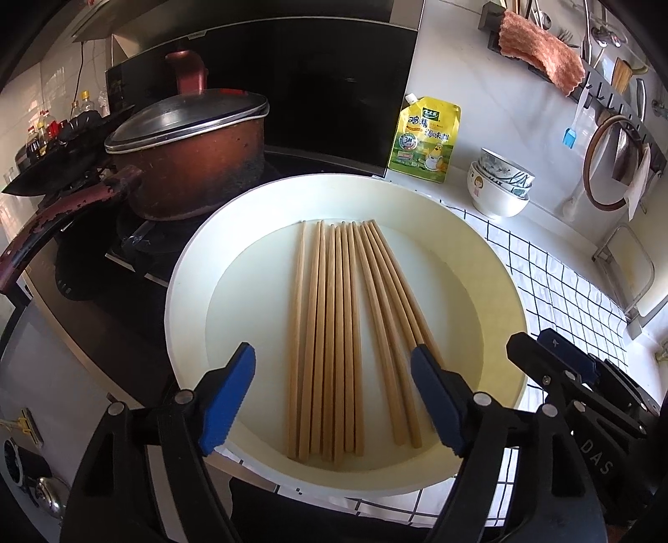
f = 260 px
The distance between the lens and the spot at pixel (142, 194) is 19 cm.
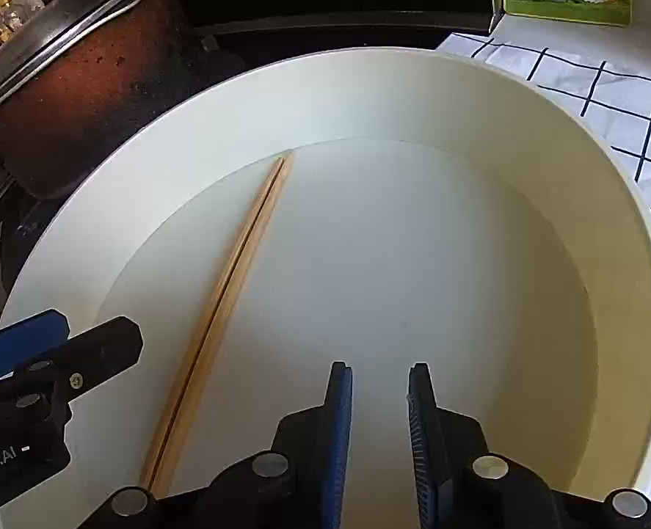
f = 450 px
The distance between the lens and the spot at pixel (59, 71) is 21 cm.
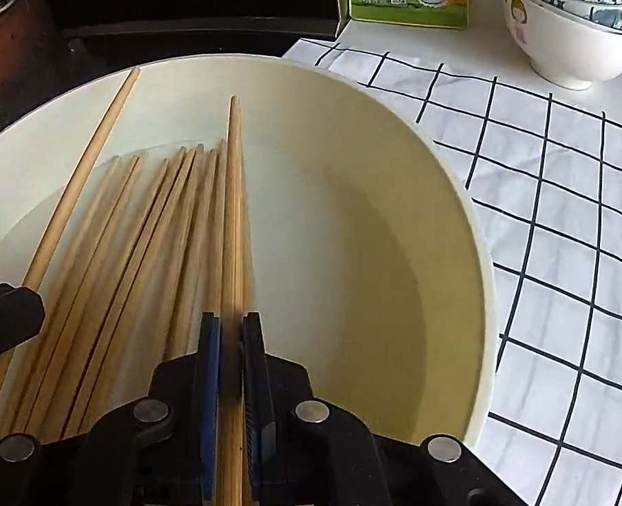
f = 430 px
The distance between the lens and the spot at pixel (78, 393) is 16 cm.
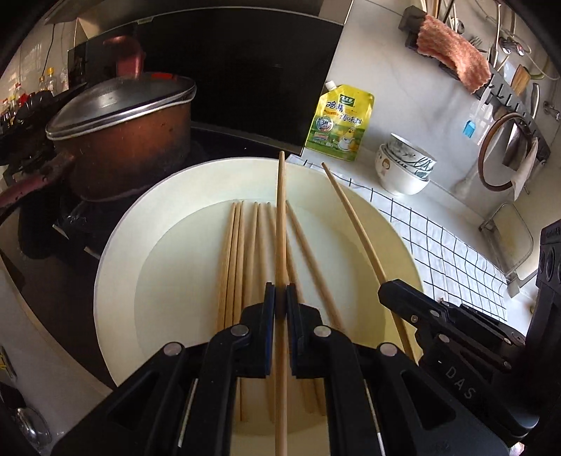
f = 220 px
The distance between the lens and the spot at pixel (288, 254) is 23 cm.
